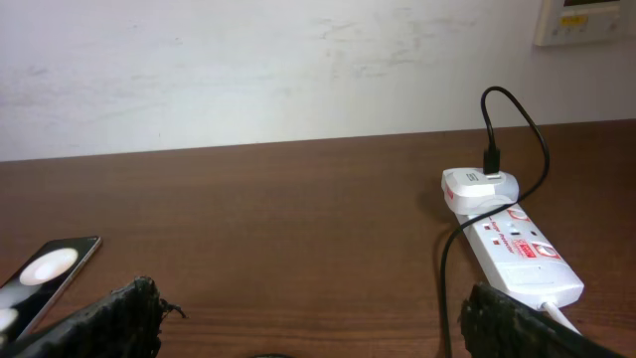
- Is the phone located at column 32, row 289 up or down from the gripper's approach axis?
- Down
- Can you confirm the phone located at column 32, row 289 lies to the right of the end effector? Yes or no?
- No
